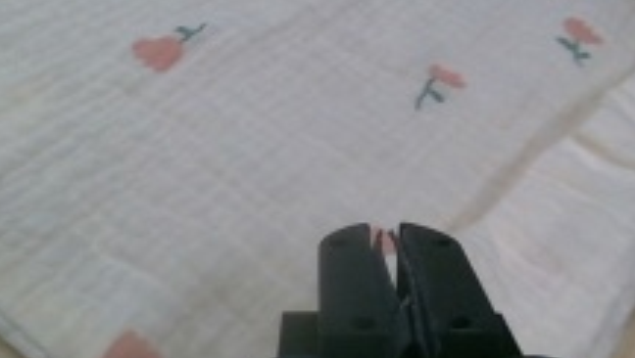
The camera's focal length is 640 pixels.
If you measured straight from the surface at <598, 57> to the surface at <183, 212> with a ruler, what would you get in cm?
18.6
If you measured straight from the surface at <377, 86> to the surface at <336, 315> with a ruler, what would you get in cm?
14.8
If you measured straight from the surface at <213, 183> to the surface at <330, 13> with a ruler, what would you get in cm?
9.9
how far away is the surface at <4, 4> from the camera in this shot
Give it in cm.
21.4
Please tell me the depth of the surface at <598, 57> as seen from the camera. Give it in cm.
26.3
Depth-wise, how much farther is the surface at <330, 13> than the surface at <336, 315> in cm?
16.3
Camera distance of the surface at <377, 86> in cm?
22.0
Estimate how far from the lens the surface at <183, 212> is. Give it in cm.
16.8
